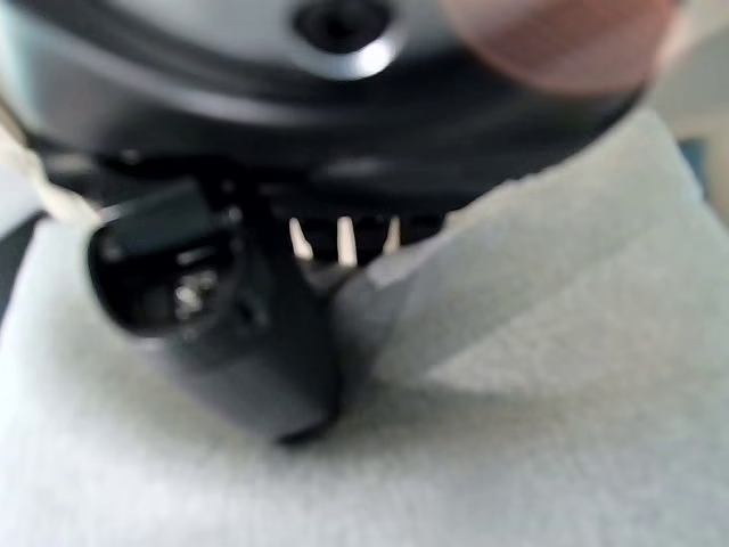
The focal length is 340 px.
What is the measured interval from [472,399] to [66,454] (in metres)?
0.14

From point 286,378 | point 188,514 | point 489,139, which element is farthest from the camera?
point 188,514

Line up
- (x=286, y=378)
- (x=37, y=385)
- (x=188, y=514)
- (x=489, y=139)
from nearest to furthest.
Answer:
(x=489, y=139) → (x=286, y=378) → (x=188, y=514) → (x=37, y=385)

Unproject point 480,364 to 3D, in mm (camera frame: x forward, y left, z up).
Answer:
(114, -39, -26)

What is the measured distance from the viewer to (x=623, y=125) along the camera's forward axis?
0.13m

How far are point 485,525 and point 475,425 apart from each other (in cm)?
2.4

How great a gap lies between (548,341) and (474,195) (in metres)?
0.07

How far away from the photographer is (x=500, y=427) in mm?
100

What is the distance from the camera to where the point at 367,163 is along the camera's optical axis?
0.198 feet

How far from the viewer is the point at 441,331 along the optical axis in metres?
0.12

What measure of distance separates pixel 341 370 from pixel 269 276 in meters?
0.05

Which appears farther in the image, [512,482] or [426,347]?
[426,347]

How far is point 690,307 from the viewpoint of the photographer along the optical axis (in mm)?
117

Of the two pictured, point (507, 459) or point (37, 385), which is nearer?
point (507, 459)

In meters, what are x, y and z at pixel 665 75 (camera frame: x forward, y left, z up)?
(0.260, -0.232, 0.160)

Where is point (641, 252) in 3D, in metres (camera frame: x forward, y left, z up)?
(0.130, -0.106, 0.012)

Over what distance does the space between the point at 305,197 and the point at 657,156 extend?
15.2cm

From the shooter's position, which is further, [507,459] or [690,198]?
[690,198]

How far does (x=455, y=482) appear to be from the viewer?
93 millimetres

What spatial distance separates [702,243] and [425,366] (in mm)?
117

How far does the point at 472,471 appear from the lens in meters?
0.09

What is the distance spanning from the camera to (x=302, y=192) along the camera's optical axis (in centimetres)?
6.8

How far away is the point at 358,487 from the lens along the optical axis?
0.10 metres
